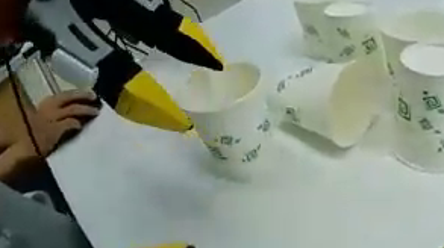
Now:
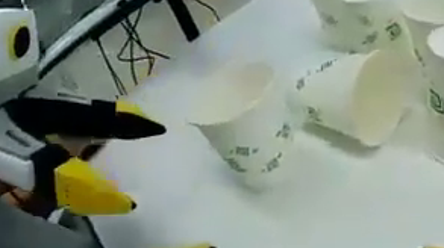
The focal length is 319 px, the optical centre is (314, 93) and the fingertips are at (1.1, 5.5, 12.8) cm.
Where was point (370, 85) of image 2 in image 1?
[345, 92]
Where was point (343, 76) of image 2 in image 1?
[321, 83]
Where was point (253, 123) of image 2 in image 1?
[238, 116]
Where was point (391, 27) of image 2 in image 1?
[368, 42]
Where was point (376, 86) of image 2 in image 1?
[350, 94]
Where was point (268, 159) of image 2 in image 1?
[249, 149]
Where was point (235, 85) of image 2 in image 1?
[222, 80]
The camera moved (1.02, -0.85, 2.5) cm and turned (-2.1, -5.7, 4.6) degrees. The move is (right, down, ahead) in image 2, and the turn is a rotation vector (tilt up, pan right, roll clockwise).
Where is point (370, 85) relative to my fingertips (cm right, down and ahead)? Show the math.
Match in image 1: (345, 92)
Lens distortion: small
Corrected for the turn = (345, 92) rotated by (2.1, 5.7, -4.6) degrees = (377, 76)
Shift in y = 76 - 85 = -9 px, too small to triangulate
Depth ~ 23.7 cm
Right of the camera = (x - centre x) * depth / focal length = (370 - 314) * 23.7 / 319 = 4.2 cm
Down from the camera = (y - centre y) * depth / focal length = (85 - 93) * 23.7 / 319 = -0.6 cm
From the fingertips = (right, down, depth) - fingertips = (4.2, -0.6, 23.7) - (1.1, 5.5, 12.8) = (3.1, -6.1, 10.9) cm
Is that point where the fingertips would close? no
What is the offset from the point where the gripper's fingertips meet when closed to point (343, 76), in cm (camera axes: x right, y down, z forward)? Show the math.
Match in image 1: (321, 83)
Lens distortion: small
Corrected for the turn = (321, 83) rotated by (2.1, 5.7, -4.6) degrees = (352, 69)
Shift in x = 352 - 343 = 9 px, too small to triangulate
Depth ~ 23.4 cm
Right of the camera = (x - centre x) * depth / focal length = (343 - 314) * 23.4 / 319 = 2.1 cm
Down from the camera = (y - centre y) * depth / focal length = (76 - 93) * 23.4 / 319 = -1.2 cm
From the fingertips = (right, down, depth) - fingertips = (2.1, -1.2, 23.4) - (1.1, 5.5, 12.8) = (1.0, -6.7, 10.6) cm
Is that point where the fingertips would close? no
